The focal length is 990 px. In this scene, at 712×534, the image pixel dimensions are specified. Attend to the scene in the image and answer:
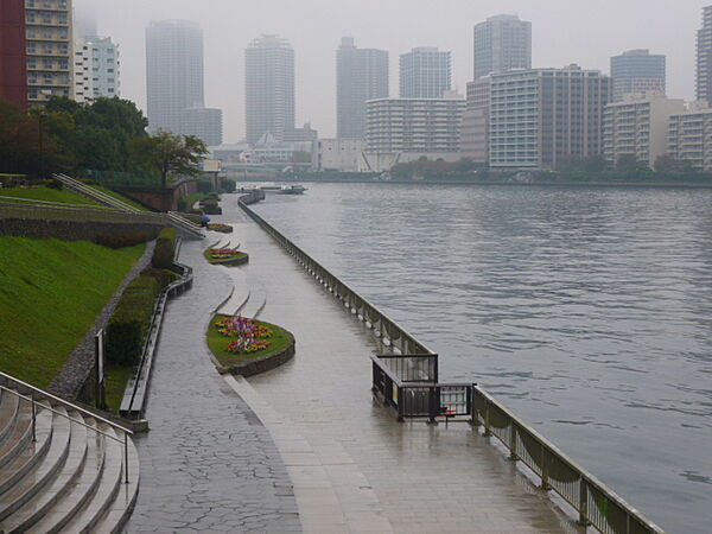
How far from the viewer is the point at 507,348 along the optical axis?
41.9 meters

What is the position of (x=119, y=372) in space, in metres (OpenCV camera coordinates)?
(-6.62, 2.94, 27.58)

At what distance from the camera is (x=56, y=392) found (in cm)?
2278

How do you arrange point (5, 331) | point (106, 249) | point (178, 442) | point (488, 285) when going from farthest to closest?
1. point (488, 285)
2. point (106, 249)
3. point (5, 331)
4. point (178, 442)

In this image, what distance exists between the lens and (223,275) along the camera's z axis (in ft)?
177

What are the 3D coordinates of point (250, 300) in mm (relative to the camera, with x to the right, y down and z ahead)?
(-4843, 1560, 45500)

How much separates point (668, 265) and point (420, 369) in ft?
174

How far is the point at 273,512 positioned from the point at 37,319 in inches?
670

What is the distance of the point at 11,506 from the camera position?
45.9 ft

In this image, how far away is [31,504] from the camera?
14430 millimetres

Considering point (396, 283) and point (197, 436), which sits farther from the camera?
point (396, 283)

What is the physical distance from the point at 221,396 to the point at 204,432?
11.9 ft

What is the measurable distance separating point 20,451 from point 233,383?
11319 millimetres

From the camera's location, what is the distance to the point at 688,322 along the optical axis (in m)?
49.0

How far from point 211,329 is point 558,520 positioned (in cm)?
2053

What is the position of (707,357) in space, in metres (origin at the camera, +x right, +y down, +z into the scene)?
(14.32, 3.69, 40.16)

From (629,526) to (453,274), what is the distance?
5514cm

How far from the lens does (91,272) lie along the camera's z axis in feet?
144

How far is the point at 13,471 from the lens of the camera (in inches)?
594

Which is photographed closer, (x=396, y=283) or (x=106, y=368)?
(x=106, y=368)

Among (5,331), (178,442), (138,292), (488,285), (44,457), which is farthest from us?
(488,285)

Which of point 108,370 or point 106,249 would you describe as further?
point 106,249

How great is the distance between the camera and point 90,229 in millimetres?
54219
